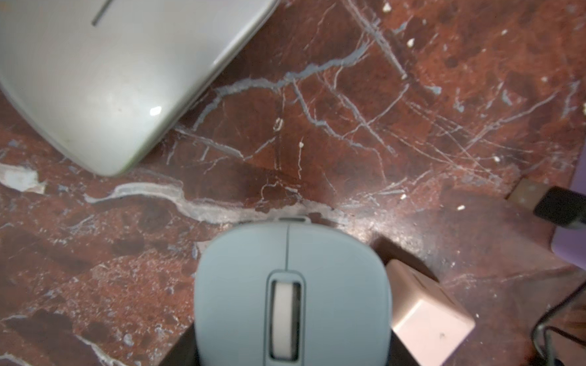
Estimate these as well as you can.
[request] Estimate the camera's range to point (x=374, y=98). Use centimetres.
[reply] 9.6 centimetres
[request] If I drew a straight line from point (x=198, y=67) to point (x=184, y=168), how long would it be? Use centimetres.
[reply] 4.3 centimetres
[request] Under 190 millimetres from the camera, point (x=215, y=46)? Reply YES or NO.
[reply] YES
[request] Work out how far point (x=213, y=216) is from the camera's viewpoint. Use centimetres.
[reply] 10.9 centimetres
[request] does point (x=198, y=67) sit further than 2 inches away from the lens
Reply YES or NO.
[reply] YES
